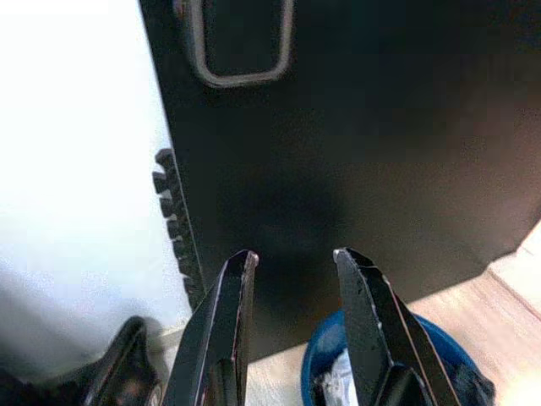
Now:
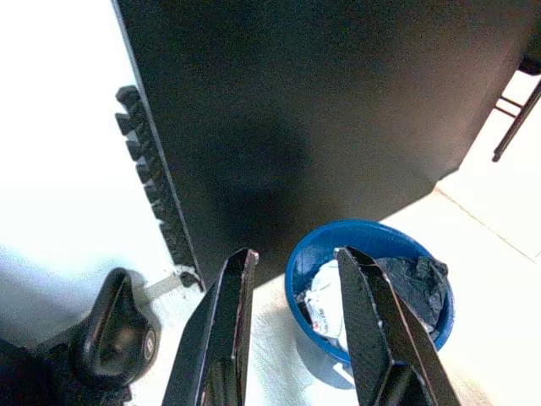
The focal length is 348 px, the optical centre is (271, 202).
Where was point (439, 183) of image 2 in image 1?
[492, 266]
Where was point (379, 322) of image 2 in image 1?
on the gripper
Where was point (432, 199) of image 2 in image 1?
[482, 282]
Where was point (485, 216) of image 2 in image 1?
out of view
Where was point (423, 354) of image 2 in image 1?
on the gripper
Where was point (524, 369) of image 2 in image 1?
out of view
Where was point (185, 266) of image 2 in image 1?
hidden
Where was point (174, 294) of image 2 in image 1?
hidden
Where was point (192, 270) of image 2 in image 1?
hidden
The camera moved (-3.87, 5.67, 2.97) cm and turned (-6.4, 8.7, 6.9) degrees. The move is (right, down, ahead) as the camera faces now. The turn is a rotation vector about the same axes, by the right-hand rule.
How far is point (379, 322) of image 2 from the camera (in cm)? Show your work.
In image 1: it moves with the camera, so can't triangulate
Estimated depth ≈ 7.7 cm
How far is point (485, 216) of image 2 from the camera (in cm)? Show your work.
In image 1: out of view, so can't triangulate
Estimated depth ≈ 108.8 cm
